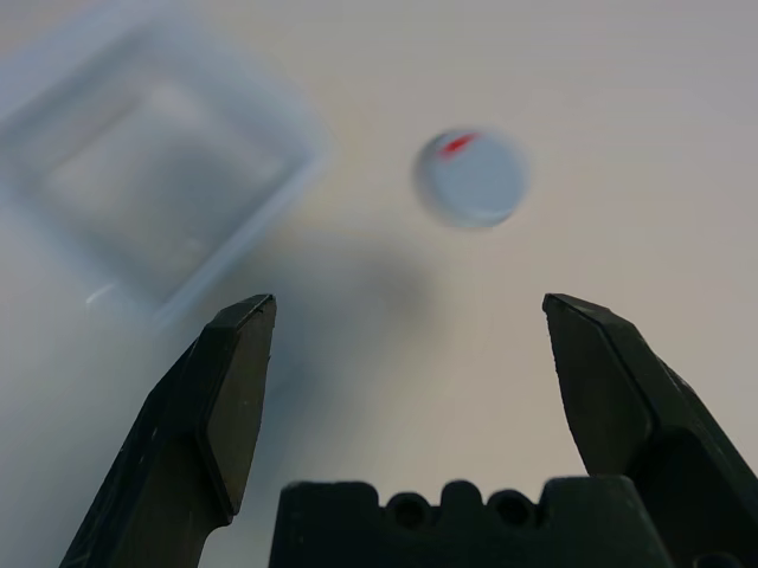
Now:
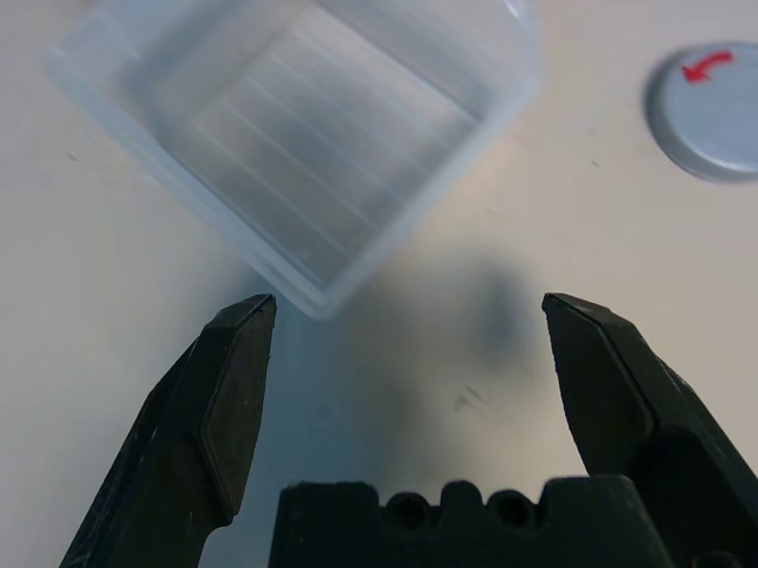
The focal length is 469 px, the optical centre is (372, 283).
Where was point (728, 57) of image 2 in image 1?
[474, 140]
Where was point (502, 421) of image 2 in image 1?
[304, 401]
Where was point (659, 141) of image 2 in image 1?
[428, 196]
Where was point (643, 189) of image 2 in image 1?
[416, 230]
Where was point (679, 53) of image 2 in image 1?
[445, 134]
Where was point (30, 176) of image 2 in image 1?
out of view
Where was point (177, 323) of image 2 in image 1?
[42, 333]
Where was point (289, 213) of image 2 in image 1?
[145, 244]
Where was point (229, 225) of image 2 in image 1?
[92, 253]
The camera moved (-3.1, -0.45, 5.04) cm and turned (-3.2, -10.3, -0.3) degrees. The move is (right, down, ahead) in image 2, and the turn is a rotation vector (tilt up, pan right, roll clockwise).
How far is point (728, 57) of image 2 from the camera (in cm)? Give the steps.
In image 1: (474, 140)
Lens distortion: small
Corrected for the turn = (474, 140) rotated by (3.2, 10.3, 0.3) degrees = (571, 102)
Parallax in x = 571 - 728 = -157 px
Pixels from centre = 571 - 372 = 199 px
Depth = (focal length * move right - pixels from centre * move ahead) / parallax = (469 * (-3.1) - 199 * 5.04) / (-157) = (-1453.9 - 1002.96) / (-157) = -2456.86 / (-157) = 15.6 cm
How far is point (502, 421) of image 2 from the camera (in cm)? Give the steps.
In image 1: (304, 401)
Lens distortion: small
Corrected for the turn = (304, 401) rotated by (3.2, 10.3, 0.3) degrees = (389, 372)
Parallax in x = 389 - 502 = -113 px
Pixels from centre = 389 - 372 = 17 px
Depth = (focal length * move right - pixels from centre * move ahead) / parallax = (469 * (-3.1) - 17 * 5.04) / (-113) = (-1453.9 - 85.68) / (-113) = -1539.58 / (-113) = 13.6 cm
